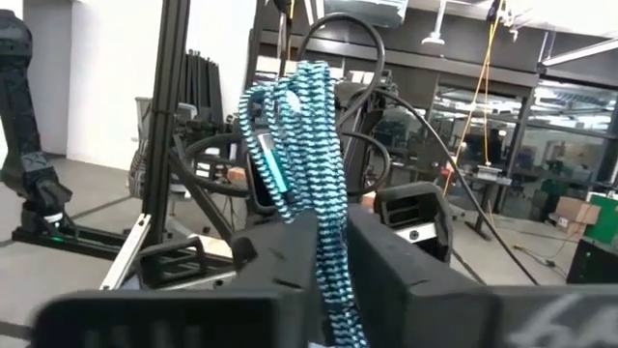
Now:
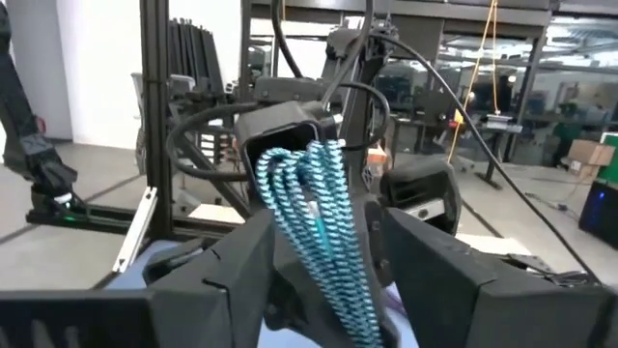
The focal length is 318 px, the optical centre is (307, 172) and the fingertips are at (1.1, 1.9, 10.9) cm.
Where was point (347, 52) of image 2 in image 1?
[350, 103]
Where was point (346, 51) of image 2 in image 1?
[349, 102]
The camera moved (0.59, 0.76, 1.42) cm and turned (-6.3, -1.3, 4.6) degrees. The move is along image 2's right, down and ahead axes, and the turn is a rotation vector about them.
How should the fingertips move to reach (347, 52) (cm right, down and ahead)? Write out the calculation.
Same point in image 1: (350, 103)
Lens distortion: small
Without the rotation = (350, 103) rotated by (6.3, 1.3, -4.6) degrees = (352, 61)
Shift in y = 61 - 52 = 9 px, too small to triangulate
Depth by eye ≈ 32.4 cm
Right of the camera = (x - centre x) · depth / focal length = (347 - 307) · 32.4 / 318 = 4.1 cm
Down from the camera = (y - centre y) · depth / focal length = (52 - 172) · 32.4 / 318 = -12.2 cm
Offset = (right, down, depth) - fingertips = (4.1, -12.2, 32.4) - (1.1, 1.9, 10.9) = (3.0, -14.1, 21.5) cm
Would closing now pinch that exact spot? no
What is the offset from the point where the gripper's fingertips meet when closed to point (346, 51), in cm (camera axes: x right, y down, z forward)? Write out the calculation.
Same point in image 1: (349, 102)
Lens distortion: small
Without the rotation = (349, 102) rotated by (6.3, 1.3, -4.6) degrees = (350, 60)
Shift in y = 60 - 51 = 9 px, too small to triangulate
Depth by eye ≈ 32.4 cm
Right of the camera = (x - centre x) · depth / focal length = (346 - 307) · 32.4 / 318 = 4.0 cm
Down from the camera = (y - centre y) · depth / focal length = (51 - 172) · 32.4 / 318 = -12.3 cm
Offset = (right, down, depth) - fingertips = (4.0, -12.3, 32.4) - (1.1, 1.9, 10.9) = (2.9, -14.2, 21.5) cm
Would closing now pinch that exact spot? no
